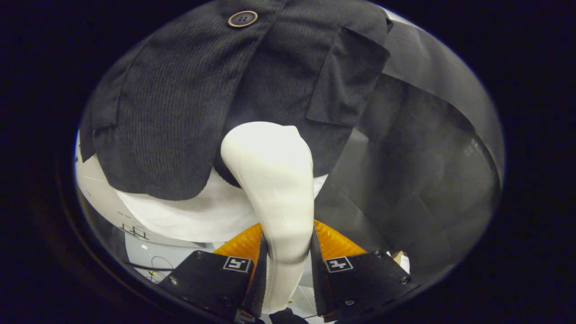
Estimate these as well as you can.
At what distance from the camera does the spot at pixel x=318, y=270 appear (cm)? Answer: 6.5 cm
